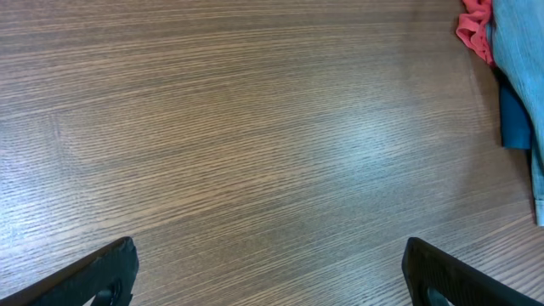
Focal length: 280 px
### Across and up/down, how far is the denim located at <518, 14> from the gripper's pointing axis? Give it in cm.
right: 29.3 centimetres, up: 7.8 centimetres

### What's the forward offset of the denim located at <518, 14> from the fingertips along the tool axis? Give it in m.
0.295 metres

